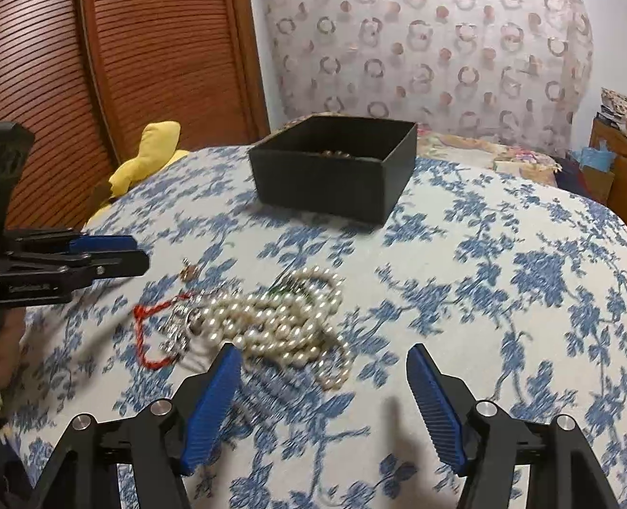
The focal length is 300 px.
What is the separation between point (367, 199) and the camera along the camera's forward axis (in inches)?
8.92

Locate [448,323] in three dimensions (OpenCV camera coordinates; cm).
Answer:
(7.8, 4.0, 15.6)

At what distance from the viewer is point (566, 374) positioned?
0.111 metres

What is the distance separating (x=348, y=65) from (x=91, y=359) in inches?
86.81

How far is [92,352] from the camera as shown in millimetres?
167

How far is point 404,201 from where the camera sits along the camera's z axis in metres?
0.264

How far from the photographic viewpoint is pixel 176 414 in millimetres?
69

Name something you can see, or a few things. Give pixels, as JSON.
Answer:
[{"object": "red cord", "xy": [140, 338]}]

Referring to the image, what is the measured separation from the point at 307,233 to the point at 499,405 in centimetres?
18.6

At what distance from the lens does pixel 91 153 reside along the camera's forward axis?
69.0 cm

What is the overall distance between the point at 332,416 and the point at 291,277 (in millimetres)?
100

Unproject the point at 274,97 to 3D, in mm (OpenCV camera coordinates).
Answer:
(-324, -1273, 2144)

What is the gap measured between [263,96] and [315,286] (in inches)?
91.31

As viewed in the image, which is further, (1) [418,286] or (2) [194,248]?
(2) [194,248]

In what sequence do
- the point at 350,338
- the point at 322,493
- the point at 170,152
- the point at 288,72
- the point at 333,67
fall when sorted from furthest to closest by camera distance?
1. the point at 288,72
2. the point at 333,67
3. the point at 170,152
4. the point at 350,338
5. the point at 322,493

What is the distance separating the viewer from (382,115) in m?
1.938

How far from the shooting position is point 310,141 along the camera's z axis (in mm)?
334

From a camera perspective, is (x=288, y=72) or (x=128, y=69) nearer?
(x=128, y=69)
